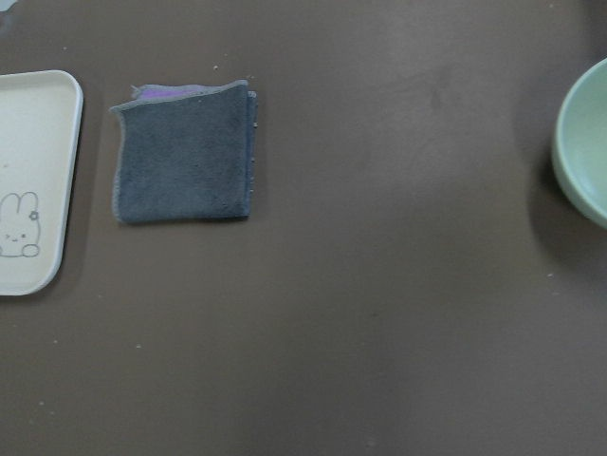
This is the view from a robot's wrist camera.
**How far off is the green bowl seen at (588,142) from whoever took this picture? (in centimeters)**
around 32.4cm

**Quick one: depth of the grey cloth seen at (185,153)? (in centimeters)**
around 39.4cm

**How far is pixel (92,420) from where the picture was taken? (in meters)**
around 0.364m

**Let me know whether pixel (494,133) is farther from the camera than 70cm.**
no

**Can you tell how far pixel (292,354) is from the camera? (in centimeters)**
around 34.7cm

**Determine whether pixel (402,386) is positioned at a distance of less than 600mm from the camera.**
yes

